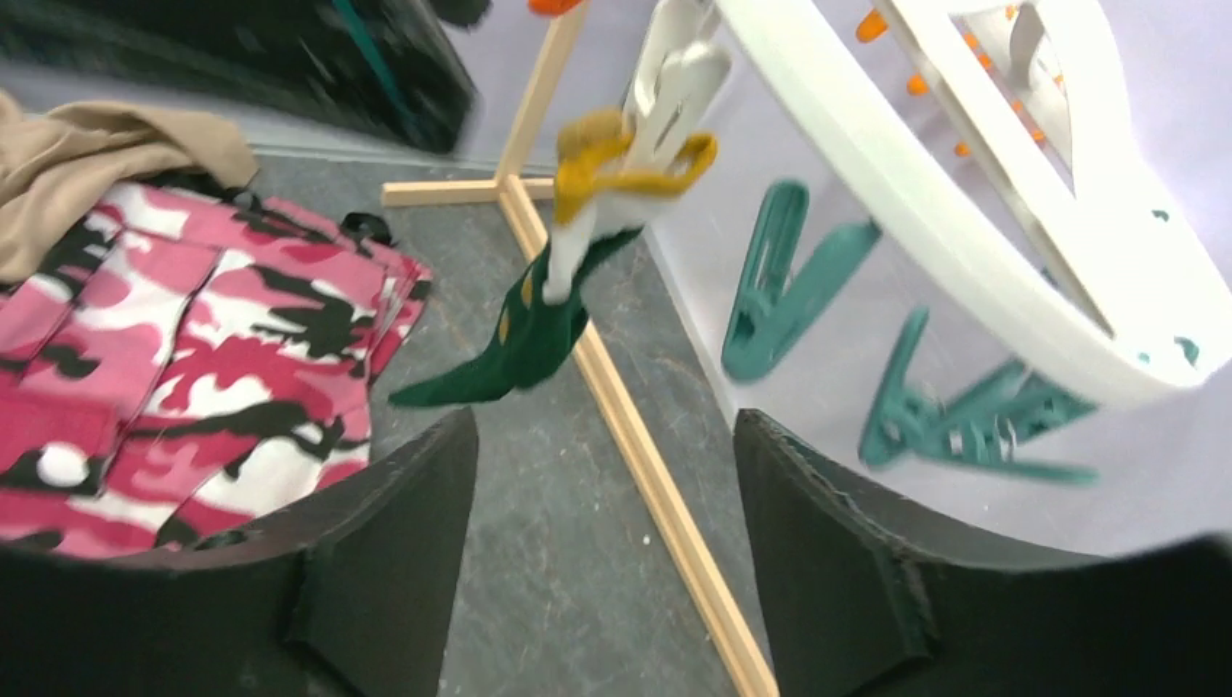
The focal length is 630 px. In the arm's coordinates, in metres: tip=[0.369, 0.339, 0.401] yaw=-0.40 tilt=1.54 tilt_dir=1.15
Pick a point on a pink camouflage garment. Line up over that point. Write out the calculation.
Pink camouflage garment: at (207, 323)
Spot straight below the gripper: (365, 679)
Offset right in the picture ~ -0.173 m
Offset up in the picture ~ 0.223 m
Picture right, in the arm's axes = (cos(yaw), sin(yaw)) = (cos(-0.40), sin(-0.40)) = (0.921, -0.389)
Picture up, in the arm's axes = (-sin(yaw), cos(yaw)) = (0.389, 0.921)
Move = offset right * picture right + offset up * picture up = -0.173 * (0.921, -0.389) + 0.223 * (0.389, 0.921) = (-0.073, 0.273) m
New position = tip + move = (0.369, 0.339) + (-0.073, 0.273) = (0.296, 0.612) m
Length of the move = sqrt((-0.073)**2 + 0.273**2) = 0.283 m
Lined up before moving (within 0.02 m)? 0.283 >= 0.02, so no
